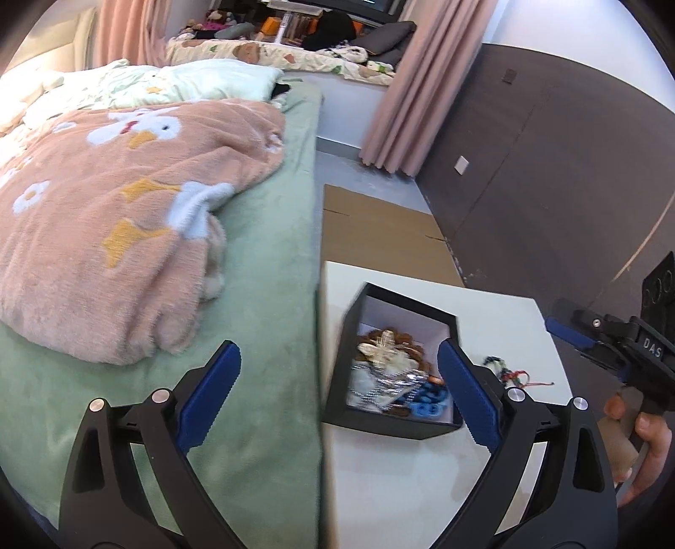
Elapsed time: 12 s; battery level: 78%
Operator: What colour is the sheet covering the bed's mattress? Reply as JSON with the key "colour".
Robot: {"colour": "green"}
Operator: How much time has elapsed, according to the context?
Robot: 12 s
Operator: What is the depth value of the spot at pixel <351, 110>? Answer in millimetres. Reply in plain English.
Robot: It's about 1446 mm away.
Operator: Guess how far the spot at pixel <389, 296> is from the lens. Answer in millimetres. Reply in plain English.
Robot: About 240 mm.
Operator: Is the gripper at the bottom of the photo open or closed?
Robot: It is open.
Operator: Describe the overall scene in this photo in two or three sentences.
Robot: A gripper with blue pads is held over a bedroom scene, where an open black box of jewellery-like items sits on a white surface beside a bed. The bed has a green sheet and a fluffy pink blanket with a cartoon bird design. Pink curtains and a window area with a patterned cushion are in the background, and a hand holding another gripper device is at the right.
Operator: Which object lies further away from the lens, the spot at pixel <257, 324> or the open black box at pixel <371, 425>? Reply in plain English.
Robot: The spot at pixel <257, 324> is further.
